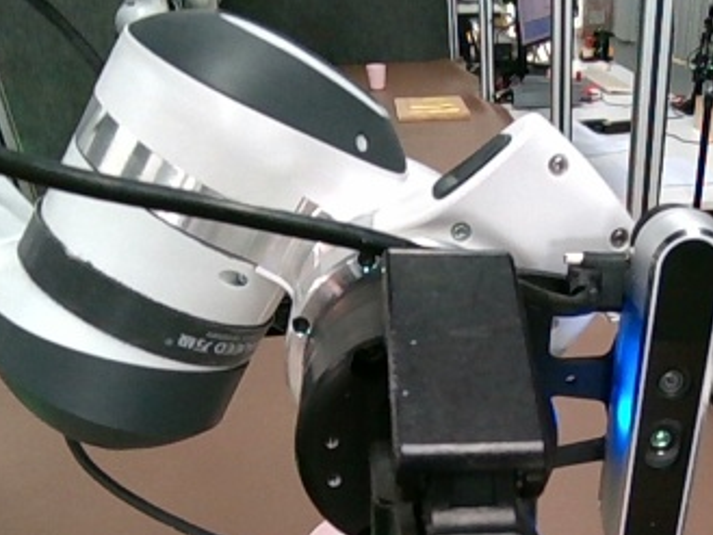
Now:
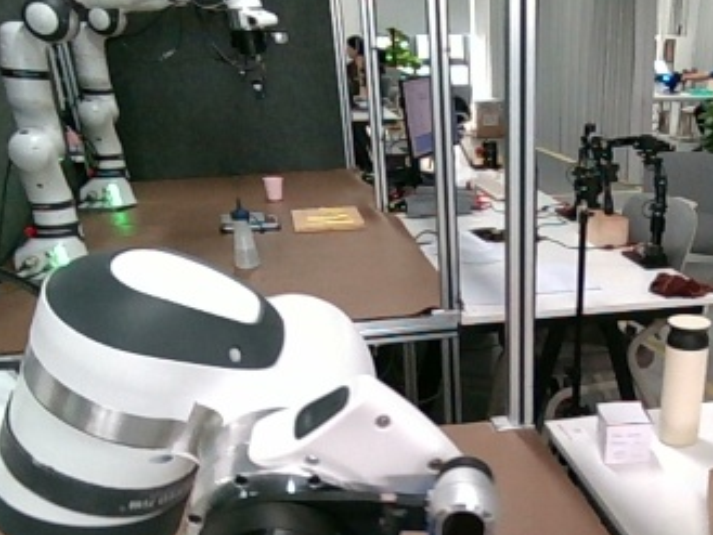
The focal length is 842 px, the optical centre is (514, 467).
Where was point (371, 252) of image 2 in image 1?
[476, 142]
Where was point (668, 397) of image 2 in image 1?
out of view
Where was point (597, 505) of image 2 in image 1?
out of view
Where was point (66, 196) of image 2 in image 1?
hidden
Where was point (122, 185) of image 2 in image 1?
hidden
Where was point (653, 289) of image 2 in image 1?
out of view
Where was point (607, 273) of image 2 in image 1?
out of view
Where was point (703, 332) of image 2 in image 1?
out of view
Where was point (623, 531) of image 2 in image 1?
out of view
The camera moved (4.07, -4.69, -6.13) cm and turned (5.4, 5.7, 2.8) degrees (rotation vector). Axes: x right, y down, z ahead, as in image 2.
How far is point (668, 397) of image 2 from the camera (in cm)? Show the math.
Match in image 1: out of view, so can't triangulate
Depth by eye ≈ 138.6 cm
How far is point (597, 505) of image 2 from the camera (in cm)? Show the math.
Match in image 1: out of view, so can't triangulate
Depth by eye ≈ 126.5 cm
